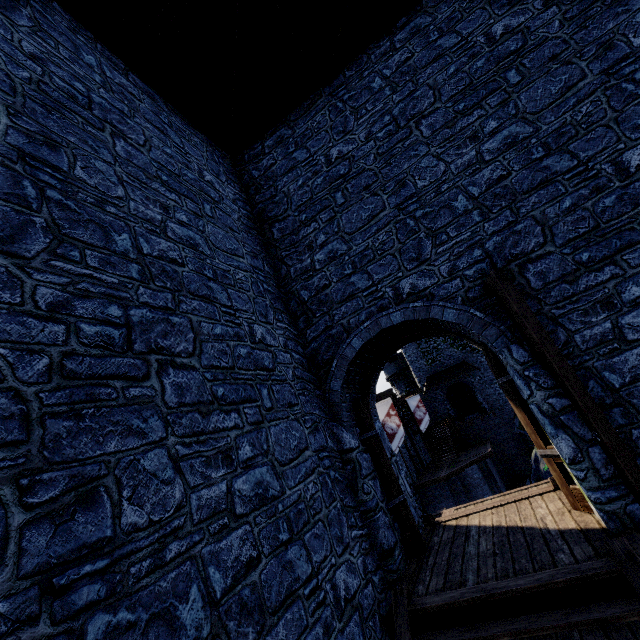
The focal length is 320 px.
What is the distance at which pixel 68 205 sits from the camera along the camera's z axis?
10.5 ft

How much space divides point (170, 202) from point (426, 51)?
5847mm

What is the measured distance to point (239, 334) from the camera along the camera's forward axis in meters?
4.64

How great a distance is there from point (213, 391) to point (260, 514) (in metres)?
1.39

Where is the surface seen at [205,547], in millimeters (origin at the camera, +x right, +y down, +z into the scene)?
(-960, 1906, 2682)

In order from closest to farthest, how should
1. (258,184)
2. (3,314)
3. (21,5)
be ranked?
(3,314) < (21,5) < (258,184)

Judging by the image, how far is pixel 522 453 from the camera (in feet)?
100

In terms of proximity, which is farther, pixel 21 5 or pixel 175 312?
pixel 21 5

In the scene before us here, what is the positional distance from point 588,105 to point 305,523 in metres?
7.26

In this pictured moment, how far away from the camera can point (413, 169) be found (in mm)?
6008

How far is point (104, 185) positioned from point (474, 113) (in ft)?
19.7

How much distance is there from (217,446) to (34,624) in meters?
1.71

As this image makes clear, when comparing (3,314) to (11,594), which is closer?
(11,594)

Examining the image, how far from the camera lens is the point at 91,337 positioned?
8.94 feet

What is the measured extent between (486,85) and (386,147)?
1.92 meters

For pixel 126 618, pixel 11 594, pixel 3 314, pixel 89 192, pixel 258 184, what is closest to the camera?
pixel 11 594

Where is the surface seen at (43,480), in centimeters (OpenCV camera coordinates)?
(-173, 101, 201)

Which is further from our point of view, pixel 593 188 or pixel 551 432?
pixel 593 188

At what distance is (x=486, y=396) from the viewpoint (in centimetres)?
3291

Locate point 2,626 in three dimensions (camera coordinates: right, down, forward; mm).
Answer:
(-1588, 1533, 1601)

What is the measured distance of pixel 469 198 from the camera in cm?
545

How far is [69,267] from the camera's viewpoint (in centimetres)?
287

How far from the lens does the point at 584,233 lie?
15.2ft
